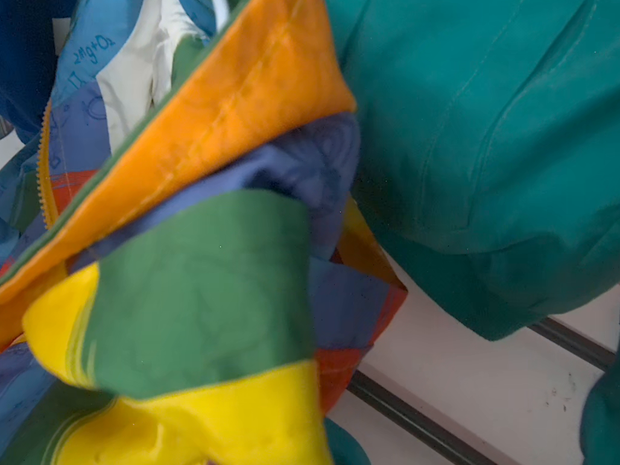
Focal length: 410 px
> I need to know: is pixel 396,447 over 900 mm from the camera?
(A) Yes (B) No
(B)
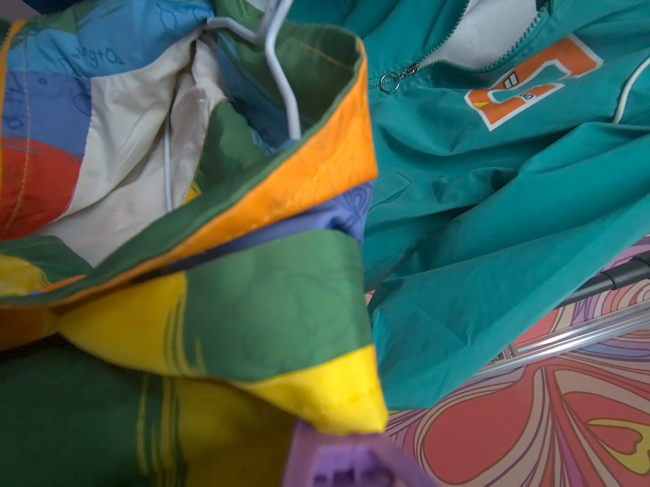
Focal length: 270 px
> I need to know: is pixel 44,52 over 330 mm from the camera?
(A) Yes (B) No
(B)
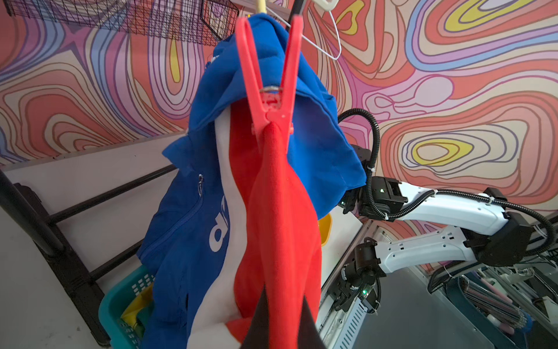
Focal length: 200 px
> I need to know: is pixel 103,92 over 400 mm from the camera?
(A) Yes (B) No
(A)
